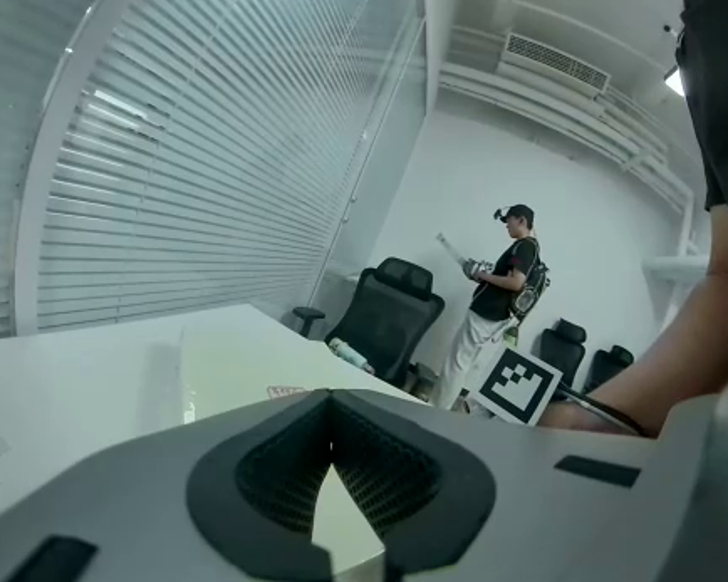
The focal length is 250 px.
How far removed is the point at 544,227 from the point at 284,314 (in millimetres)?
2337

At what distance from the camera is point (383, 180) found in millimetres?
1534

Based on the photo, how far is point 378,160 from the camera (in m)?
1.266

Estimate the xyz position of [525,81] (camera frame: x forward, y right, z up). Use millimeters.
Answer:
(1528, 1385, 1634)

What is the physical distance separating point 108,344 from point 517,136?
296.4cm

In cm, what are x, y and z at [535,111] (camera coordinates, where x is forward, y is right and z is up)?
(168.5, 151.7, 145.8)

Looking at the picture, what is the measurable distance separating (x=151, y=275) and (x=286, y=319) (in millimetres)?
691

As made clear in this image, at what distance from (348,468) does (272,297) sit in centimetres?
83.1

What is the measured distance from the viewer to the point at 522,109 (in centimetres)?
173.1

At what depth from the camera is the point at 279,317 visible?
97.7 cm

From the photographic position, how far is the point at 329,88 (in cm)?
60.5

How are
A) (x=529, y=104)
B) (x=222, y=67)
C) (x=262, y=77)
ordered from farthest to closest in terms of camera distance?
(x=529, y=104), (x=262, y=77), (x=222, y=67)

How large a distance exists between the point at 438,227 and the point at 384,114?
4.115 ft

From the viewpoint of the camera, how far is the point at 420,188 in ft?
6.974

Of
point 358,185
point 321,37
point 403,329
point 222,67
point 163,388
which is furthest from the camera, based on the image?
point 403,329

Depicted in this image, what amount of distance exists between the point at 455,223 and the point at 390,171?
2.762 ft

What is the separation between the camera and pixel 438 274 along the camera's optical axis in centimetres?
219.1

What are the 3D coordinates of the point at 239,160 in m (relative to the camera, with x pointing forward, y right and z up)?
(0.444, -0.255, 0.273)

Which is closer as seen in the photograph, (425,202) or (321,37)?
(321,37)

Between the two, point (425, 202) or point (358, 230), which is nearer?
point (358, 230)

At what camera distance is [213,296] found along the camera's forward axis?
557 millimetres

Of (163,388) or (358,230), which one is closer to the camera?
(163,388)

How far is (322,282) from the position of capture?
126.8 centimetres
